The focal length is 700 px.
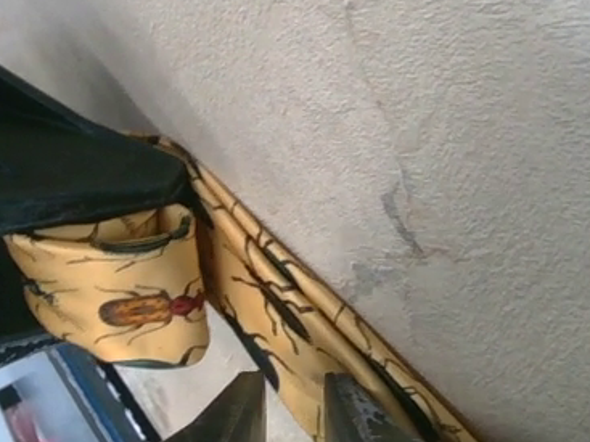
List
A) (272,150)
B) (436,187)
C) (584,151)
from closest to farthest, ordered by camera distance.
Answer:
1. (584,151)
2. (436,187)
3. (272,150)

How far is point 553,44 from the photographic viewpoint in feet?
0.254

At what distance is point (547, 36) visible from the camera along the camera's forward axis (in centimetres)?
7.7

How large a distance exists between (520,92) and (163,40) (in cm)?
9.6

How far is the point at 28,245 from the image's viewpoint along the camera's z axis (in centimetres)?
15.7

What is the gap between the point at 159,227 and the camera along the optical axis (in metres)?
0.167

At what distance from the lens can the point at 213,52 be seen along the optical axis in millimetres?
141

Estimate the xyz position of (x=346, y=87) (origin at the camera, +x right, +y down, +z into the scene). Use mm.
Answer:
(8, -21, 111)

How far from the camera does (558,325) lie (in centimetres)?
9.6

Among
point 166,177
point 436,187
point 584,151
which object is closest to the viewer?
point 584,151

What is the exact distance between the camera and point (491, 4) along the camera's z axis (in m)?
0.082

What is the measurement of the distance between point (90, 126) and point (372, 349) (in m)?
0.087

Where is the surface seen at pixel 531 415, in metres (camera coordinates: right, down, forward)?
(0.037, 0.030, 0.109)

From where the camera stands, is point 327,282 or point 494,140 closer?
point 494,140

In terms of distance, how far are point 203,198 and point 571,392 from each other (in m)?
0.097

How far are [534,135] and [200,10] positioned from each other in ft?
0.256

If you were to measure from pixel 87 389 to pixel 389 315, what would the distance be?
1.109ft

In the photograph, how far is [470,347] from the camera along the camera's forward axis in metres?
0.114

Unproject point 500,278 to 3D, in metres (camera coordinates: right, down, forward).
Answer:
(0.030, 0.008, 0.101)

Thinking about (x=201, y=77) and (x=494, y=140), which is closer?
(x=494, y=140)

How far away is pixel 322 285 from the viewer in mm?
145

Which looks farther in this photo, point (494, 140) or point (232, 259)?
point (232, 259)

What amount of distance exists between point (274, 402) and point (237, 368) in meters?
0.020
